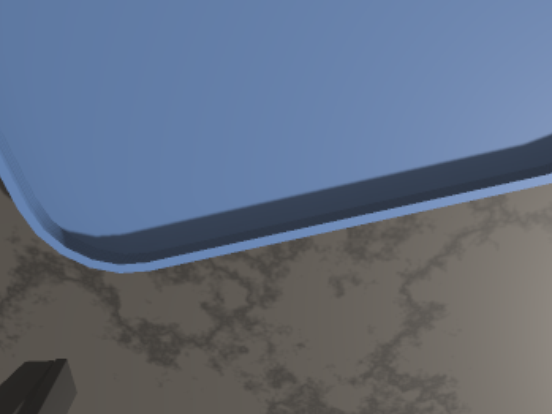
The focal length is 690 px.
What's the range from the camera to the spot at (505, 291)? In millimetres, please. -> About 255 millimetres from the camera.
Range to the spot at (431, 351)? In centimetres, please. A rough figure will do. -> The camera is 27 centimetres from the spot at (431, 351).
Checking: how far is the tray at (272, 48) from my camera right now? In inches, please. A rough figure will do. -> I'd say 9 inches.
